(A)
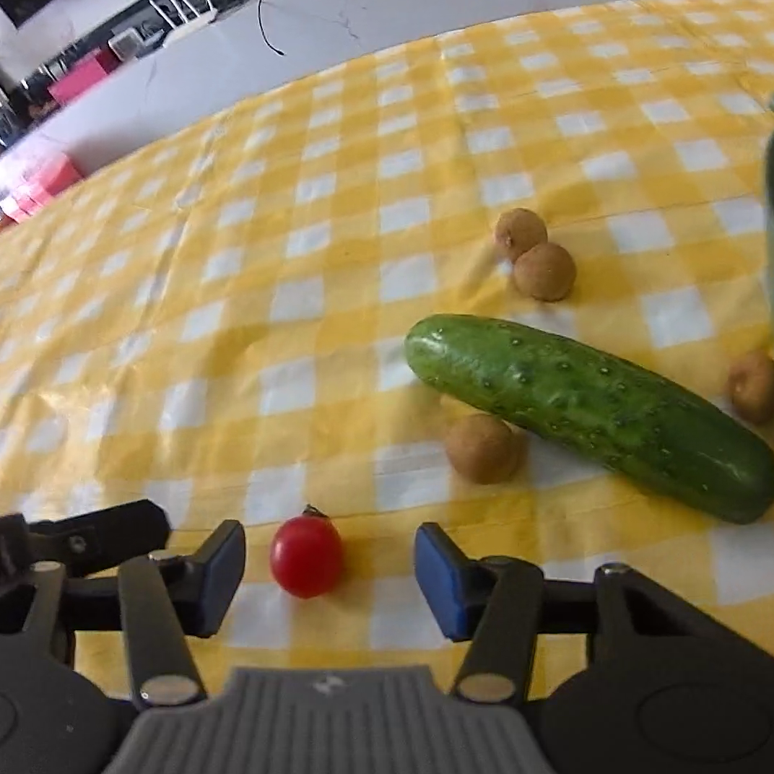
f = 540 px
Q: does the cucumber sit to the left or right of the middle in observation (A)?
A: Right
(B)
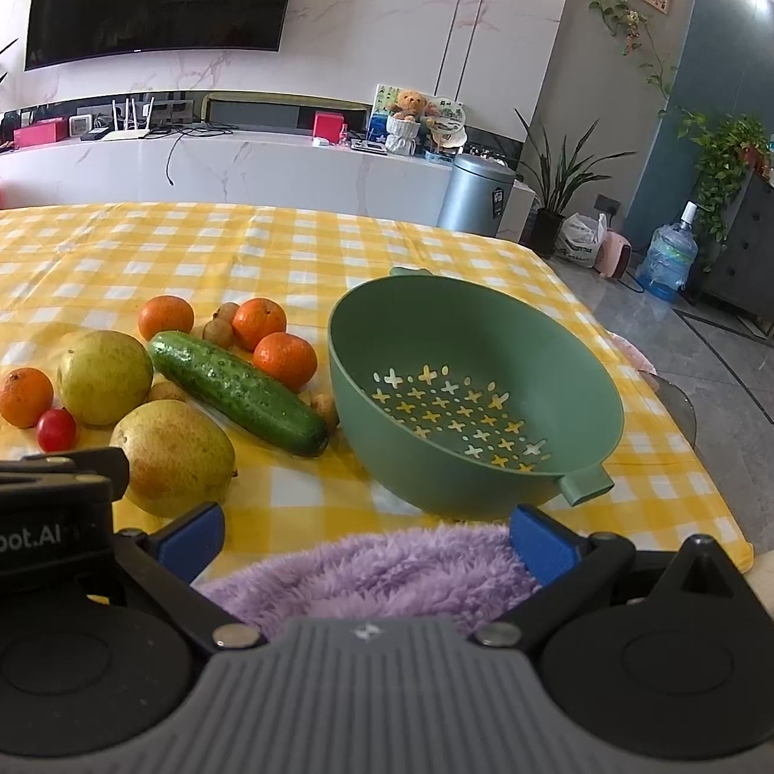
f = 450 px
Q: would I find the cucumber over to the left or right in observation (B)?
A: Left
